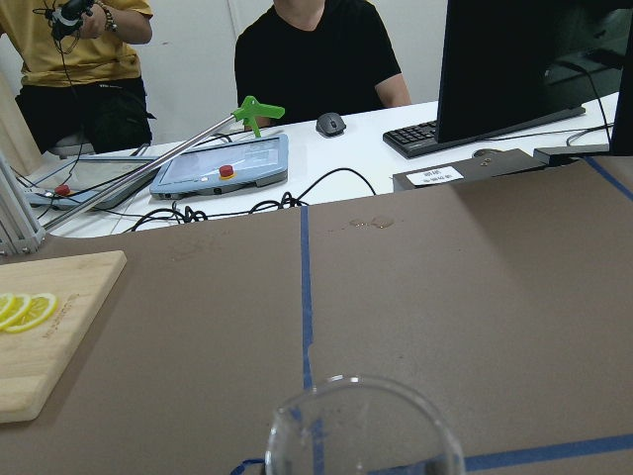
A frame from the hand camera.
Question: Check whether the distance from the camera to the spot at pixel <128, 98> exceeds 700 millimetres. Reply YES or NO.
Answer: YES.

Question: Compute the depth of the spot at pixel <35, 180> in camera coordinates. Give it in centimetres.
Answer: 119 centimetres.

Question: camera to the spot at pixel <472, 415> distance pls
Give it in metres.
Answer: 0.34 metres.

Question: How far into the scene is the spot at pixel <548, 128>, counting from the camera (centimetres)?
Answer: 101 centimetres.

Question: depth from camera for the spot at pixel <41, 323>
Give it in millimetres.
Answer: 475 millimetres.

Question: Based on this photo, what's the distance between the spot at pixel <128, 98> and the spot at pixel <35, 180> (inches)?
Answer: 18 inches.

